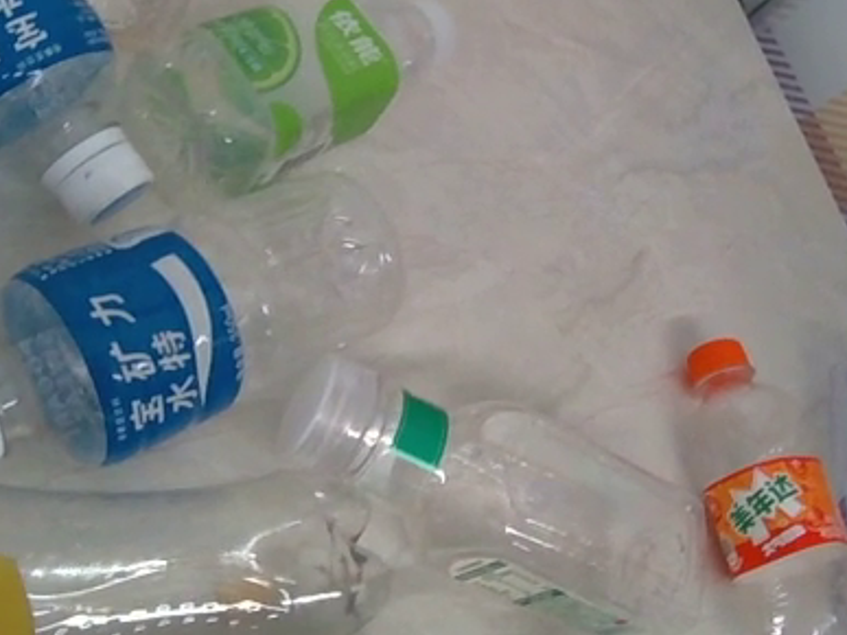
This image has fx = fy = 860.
**Question:** More than 100 mm wide: is that true of the orange label? Answer yes or no.
**Answer:** no

